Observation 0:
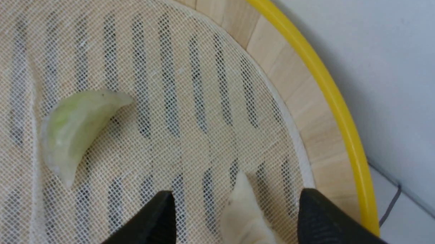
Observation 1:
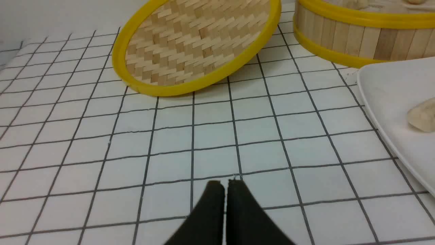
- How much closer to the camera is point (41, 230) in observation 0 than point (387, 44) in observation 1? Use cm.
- 22.7 cm.
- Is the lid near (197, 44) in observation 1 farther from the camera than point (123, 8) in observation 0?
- Yep.
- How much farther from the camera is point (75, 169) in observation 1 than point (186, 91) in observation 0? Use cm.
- 15.8 cm.
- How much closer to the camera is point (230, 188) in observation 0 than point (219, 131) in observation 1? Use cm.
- 19.0 cm.
